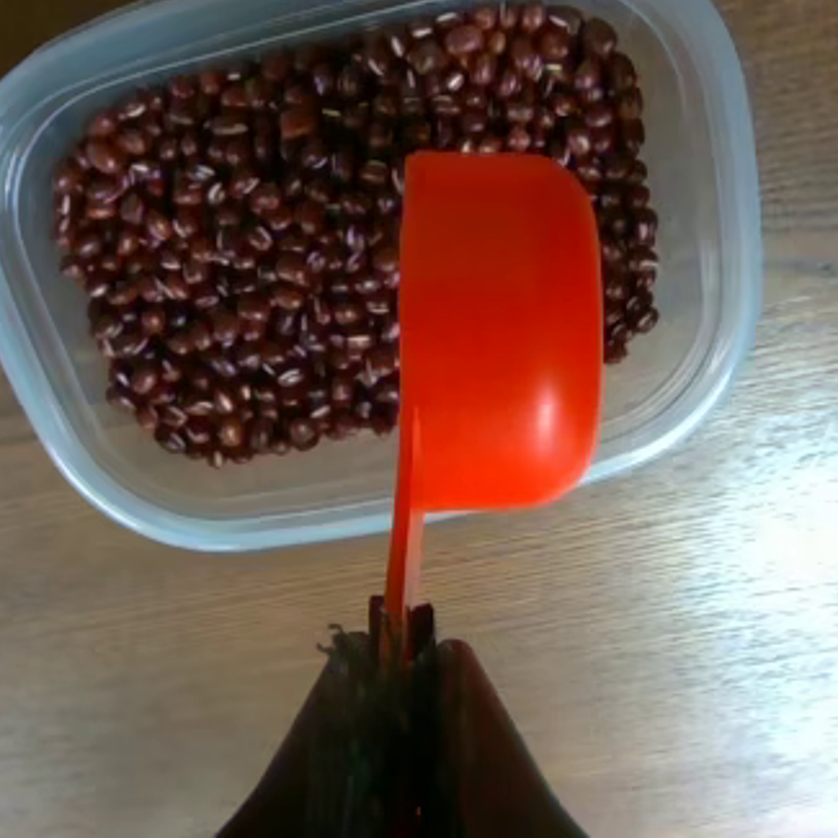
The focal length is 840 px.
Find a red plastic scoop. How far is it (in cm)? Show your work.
Position in the image: (504, 287)
Edges: (404, 401), (597, 410)
Apparent size = sqrt((597 - 404)^2 + (410 - 401)^2) = 193 px
Actual size ≈ 2.6 cm
Distance from the camera = focal length * actual size / apparent size = 840 * 2.6 / 193 = 11.3 cm
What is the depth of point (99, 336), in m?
0.196
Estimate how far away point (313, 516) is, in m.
0.195
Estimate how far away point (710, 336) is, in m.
0.182
